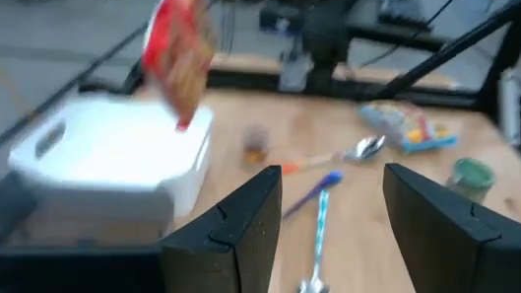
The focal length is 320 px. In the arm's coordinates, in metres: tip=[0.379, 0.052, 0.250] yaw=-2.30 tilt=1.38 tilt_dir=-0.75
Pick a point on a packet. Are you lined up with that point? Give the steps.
Packet: pixel (181, 36)
Spot straight below the gripper: below the picture
Offset right in the picture ≈ -0.111 m
Offset up in the picture ≈ 0.183 m
Picture right, in the arm's axes = (cos(yaw), sin(yaw)) = (cos(-2.30), sin(-2.30)) = (-0.666, -0.746)
Picture up, in the arm's axes = (-sin(yaw), cos(yaw)) = (0.746, -0.666)
Move = offset right · picture right + offset up · picture up = -0.111 · (-0.666, -0.746) + 0.183 · (0.746, -0.666) = (0.210, -0.039) m
New position = tip + move = (0.379, 0.052) + (0.210, -0.039) = (0.589, 0.013) m
Length of the move = √(0.210² + (-0.039)²) = 0.214 m
Lined up (within 0.02 m)? 0.214 ≥ 0.02, so no
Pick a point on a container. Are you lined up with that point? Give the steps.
Container: pixel (112, 160)
Spot straight below the gripper: below the picture
Offset right in the picture ≈ -0.258 m
Offset up in the picture ≈ 0.269 m
Picture right, in the arm's axes = (cos(yaw), sin(yaw)) = (cos(-2.30), sin(-2.30)) = (-0.666, -0.746)
Picture up, in the arm's axes = (-sin(yaw), cos(yaw)) = (0.746, -0.666)
Move = offset right · picture right + offset up · picture up = -0.258 · (-0.666, -0.746) + 0.269 · (0.746, -0.666) = (0.373, 0.013) m
New position = tip + move = (0.379, 0.052) + (0.373, 0.013) = (0.752, 0.065) m
Length of the move = √(0.373² + 0.013²) = 0.373 m
Lined up (within 0.02 m)? 0.373 ≥ 0.02, so no
